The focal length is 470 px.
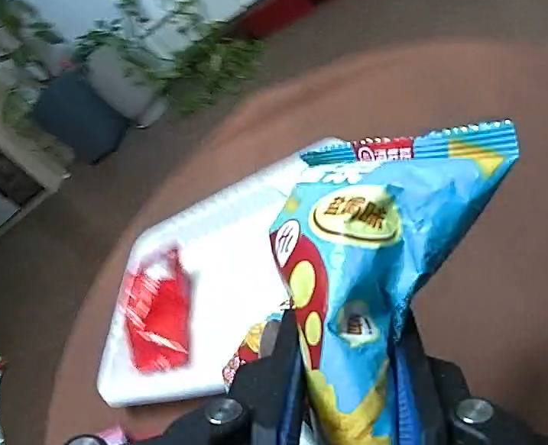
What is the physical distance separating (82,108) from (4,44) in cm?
63.9

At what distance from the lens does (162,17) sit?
1893 mm

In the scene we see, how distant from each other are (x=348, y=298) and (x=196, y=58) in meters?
2.087

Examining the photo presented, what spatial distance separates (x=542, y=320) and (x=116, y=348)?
36.1 cm

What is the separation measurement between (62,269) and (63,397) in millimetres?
1718

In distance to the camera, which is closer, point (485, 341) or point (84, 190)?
point (485, 341)

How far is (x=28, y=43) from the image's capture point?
2144 millimetres

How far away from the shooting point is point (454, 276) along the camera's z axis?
267 millimetres

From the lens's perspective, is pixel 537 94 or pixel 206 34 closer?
pixel 537 94

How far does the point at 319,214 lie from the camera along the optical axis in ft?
0.338

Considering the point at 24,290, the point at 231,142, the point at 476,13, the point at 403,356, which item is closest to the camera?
the point at 403,356

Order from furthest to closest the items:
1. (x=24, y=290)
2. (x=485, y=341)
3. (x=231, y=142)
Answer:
(x=24, y=290), (x=231, y=142), (x=485, y=341)

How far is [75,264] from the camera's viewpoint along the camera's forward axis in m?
1.958

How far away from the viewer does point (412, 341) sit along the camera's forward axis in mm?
93

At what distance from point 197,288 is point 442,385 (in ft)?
1.189

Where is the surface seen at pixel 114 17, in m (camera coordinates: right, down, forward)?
(-0.834, -1.006, 2.109)

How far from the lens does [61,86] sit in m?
2.138

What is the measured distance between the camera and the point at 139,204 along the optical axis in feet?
6.019

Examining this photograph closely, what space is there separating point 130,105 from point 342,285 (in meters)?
2.346

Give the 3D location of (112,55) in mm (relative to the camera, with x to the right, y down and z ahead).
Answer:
(-782, -770, 2028)

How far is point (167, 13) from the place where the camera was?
1876 mm

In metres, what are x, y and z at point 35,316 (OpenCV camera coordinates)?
(-1.142, 0.445, 1.994)

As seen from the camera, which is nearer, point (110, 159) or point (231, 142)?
point (231, 142)
